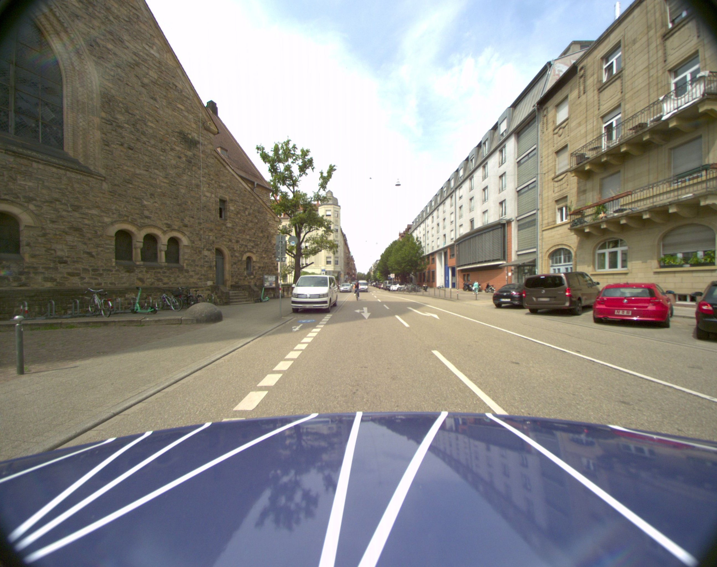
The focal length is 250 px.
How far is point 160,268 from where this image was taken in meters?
12.8

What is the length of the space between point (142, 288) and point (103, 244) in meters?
2.33

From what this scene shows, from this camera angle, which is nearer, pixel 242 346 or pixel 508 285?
pixel 242 346

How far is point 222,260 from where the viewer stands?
17.2 meters

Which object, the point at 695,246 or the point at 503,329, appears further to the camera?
the point at 695,246

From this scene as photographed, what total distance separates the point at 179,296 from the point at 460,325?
1262 centimetres

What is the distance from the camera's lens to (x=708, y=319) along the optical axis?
5972 millimetres

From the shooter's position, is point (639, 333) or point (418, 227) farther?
point (418, 227)

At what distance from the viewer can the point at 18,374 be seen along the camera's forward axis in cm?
432

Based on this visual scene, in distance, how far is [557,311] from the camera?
35.0 ft

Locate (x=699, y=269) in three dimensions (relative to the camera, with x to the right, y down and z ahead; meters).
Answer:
(14.31, -0.71, 10.60)

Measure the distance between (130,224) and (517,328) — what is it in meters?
17.1

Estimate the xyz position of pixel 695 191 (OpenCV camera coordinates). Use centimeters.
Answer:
(1416, -396, 1062)

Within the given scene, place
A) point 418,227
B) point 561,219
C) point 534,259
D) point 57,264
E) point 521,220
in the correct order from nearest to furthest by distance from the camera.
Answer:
point 57,264 → point 561,219 → point 534,259 → point 521,220 → point 418,227

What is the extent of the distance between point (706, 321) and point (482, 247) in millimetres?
23698

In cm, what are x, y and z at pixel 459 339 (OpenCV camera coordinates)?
(288, 153, 726)

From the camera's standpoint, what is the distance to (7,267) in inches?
337

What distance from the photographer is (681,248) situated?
11345mm

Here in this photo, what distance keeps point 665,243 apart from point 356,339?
1565 centimetres

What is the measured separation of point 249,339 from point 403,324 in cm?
548

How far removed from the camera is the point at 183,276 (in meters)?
13.7

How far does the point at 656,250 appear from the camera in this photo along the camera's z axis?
12108 millimetres

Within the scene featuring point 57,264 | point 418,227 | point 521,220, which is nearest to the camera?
point 57,264
